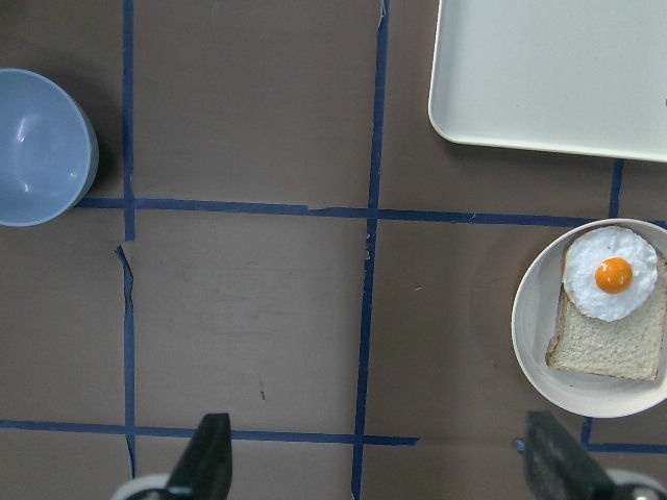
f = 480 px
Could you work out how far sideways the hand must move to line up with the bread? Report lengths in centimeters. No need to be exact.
right: 27 cm
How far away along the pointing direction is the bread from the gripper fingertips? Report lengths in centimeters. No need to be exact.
32 cm
